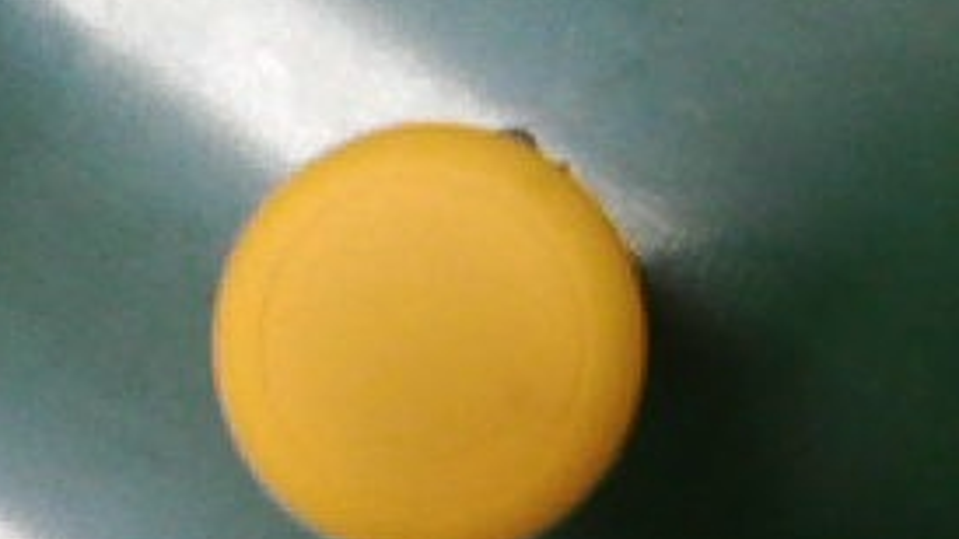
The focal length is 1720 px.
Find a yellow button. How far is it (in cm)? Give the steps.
Pixel: (428, 306)
Endpoints: (215, 344), (645, 344)
Size in the image = 645 - 215 = 430 px
Physical size: about 3.8 cm
Distance from the camera = focal length * physical size / size in the image = 1720 * 3.8 / 430 = 15.2 cm
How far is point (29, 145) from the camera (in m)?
0.230
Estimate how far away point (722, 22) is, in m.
0.214
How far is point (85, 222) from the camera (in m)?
0.229
